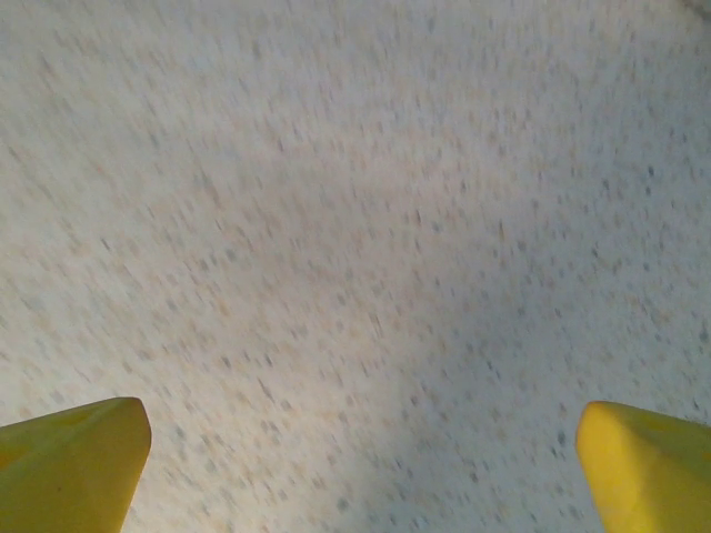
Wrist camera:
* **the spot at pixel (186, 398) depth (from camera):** 175 mm
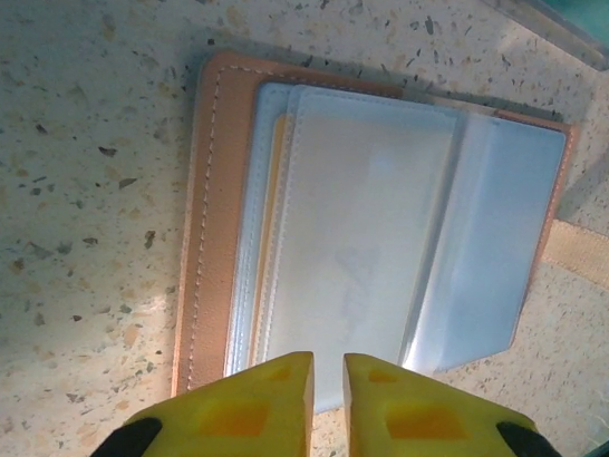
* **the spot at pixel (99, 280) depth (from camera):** 98 mm
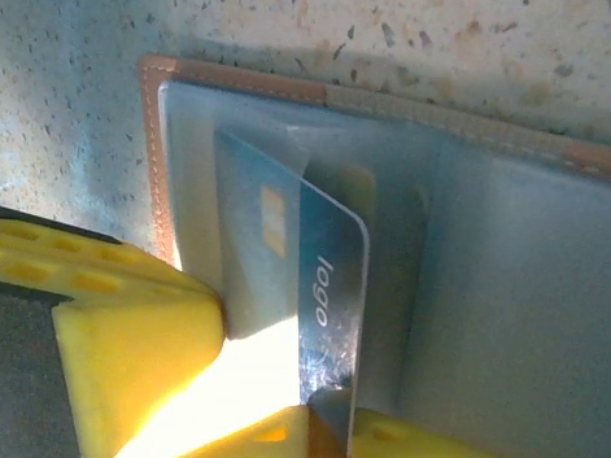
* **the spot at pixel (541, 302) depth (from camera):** 73 mm
